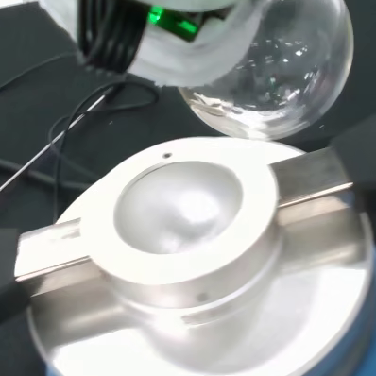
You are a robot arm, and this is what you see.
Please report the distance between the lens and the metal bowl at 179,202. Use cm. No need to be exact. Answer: The camera is 24 cm from the metal bowl at 179,202.
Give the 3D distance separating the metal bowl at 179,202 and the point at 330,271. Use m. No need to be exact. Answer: Somewhere around 0.07 m.
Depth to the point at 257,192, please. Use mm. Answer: 216 mm or so.
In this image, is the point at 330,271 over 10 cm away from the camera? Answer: Yes
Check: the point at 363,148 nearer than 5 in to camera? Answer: No
